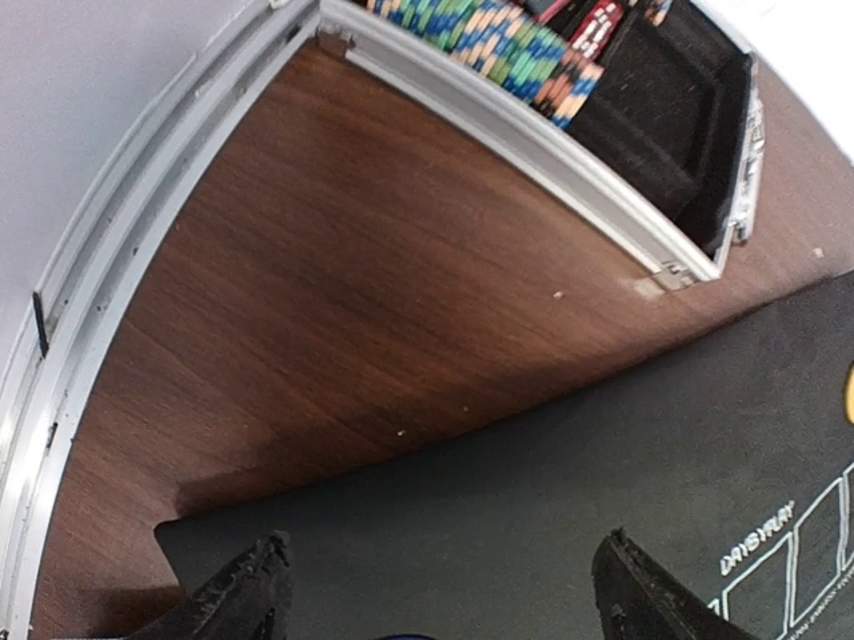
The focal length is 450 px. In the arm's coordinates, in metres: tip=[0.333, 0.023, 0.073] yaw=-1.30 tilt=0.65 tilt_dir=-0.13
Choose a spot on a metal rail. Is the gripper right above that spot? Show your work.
Metal rail: pixel (80, 320)
Going straight down, the gripper lands at: (399, 508)
Error right in the image ~ -0.132 m
Error up in the image ~ 0.065 m
Image right, in the arm's axes = (cos(yaw), sin(yaw)) = (cos(-1.30), sin(-1.30)) = (0.267, -0.964)
Image up, in the arm's axes = (-sin(yaw), cos(yaw)) = (0.964, 0.267)
Move = error right * image right + error up * image up = -0.132 * (0.267, -0.964) + 0.065 * (0.964, 0.267) = (0.027, 0.145) m
New position = tip + move = (0.333, 0.023) + (0.027, 0.145) = (0.360, 0.168) m
Length of the move = sqrt(0.027**2 + 0.145**2) = 0.147 m
Lined up (within 0.02 m)? 0.147 >= 0.02, so no
